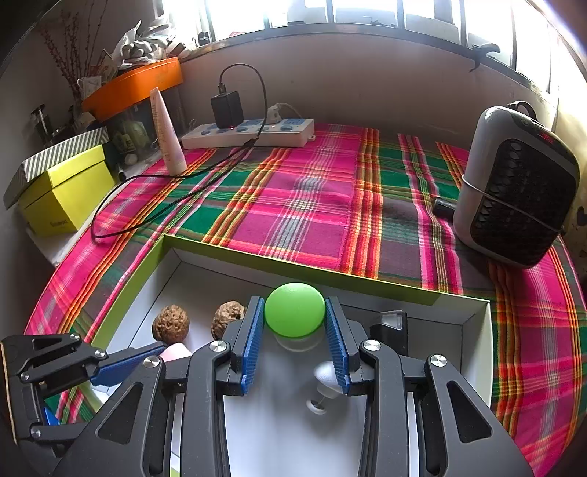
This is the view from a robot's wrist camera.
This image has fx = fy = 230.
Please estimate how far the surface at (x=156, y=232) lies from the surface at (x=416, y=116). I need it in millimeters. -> 487 mm.
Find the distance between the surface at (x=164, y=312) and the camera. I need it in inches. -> 5.0 in.
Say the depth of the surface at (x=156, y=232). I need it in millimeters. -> 221 mm.
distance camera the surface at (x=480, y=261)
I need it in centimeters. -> 15.0 cm.
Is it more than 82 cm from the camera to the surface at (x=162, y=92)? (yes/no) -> No.
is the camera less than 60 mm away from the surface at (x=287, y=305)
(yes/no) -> No.
